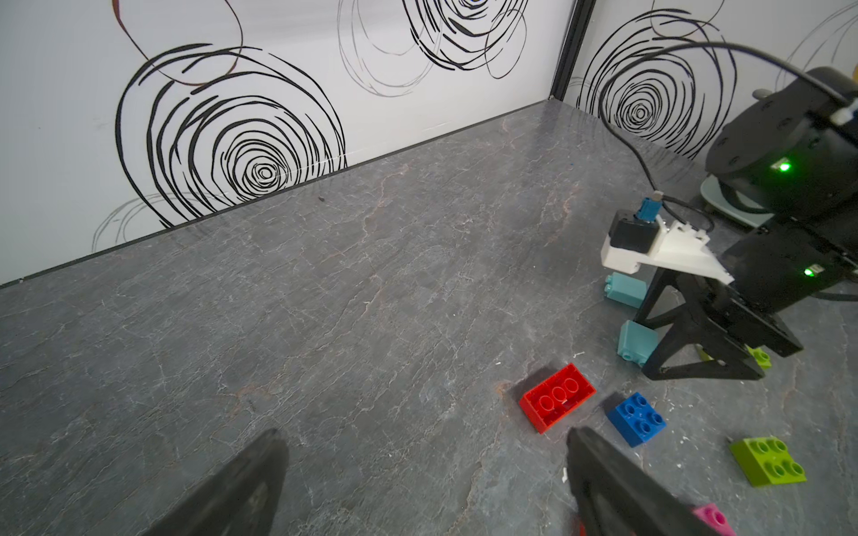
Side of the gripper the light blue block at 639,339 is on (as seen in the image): right
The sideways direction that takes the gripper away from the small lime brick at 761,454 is left.
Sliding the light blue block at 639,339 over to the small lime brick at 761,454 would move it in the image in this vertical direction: down.
